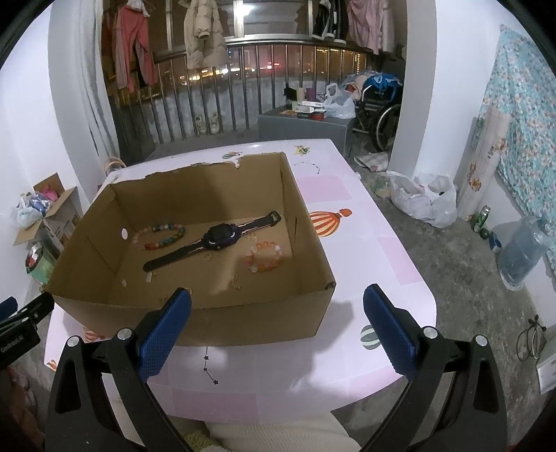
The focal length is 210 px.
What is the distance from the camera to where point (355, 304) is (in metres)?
0.24

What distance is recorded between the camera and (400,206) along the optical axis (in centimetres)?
107.9

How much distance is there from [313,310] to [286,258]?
145 millimetres

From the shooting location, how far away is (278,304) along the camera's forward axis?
14.3 cm

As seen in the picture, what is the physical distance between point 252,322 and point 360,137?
1823mm

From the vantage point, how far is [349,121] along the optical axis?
108.4 centimetres

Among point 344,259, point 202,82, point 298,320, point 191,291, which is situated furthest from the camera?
point 202,82

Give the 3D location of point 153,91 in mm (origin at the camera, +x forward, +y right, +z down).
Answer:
(1646, -1315, -1487)

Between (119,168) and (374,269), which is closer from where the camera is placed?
(374,269)

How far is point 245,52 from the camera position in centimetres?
158.2

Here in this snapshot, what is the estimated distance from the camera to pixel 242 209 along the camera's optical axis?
350mm

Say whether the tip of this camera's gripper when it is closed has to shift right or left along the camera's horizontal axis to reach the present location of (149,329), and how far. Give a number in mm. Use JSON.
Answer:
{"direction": "left", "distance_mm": 52}

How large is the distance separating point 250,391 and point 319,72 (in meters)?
2.50

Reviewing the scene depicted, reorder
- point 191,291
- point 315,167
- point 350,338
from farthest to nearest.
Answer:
point 315,167, point 191,291, point 350,338

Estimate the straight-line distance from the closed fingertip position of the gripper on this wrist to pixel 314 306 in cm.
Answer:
4.1

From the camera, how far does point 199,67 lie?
4.087 feet

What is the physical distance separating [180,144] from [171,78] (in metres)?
0.77

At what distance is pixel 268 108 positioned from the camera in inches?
80.73

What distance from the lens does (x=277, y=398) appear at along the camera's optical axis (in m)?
0.17

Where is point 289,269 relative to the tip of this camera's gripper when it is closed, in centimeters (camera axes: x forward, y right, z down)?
(15.7, 1.6, 1.6)

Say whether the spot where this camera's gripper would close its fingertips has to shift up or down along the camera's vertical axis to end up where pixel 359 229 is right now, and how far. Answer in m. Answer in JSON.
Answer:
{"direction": "up", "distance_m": 0.039}

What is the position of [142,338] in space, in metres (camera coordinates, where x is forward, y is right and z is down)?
(0.063, -0.051, 0.041)

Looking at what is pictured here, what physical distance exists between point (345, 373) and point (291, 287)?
128mm

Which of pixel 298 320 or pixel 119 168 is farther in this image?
pixel 119 168

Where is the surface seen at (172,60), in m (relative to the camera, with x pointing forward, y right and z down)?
(1.462, -1.059, -1.741)

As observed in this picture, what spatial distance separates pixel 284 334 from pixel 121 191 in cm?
33.2

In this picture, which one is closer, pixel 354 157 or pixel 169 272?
pixel 169 272
